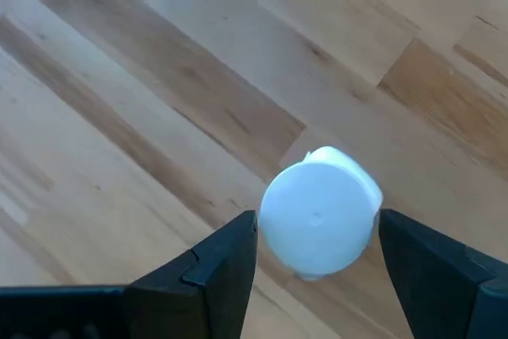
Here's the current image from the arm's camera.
Input: The white bottle — how much sideways and how much up or down to line up?
Output: 0.1 in to the left and 0.4 in up.
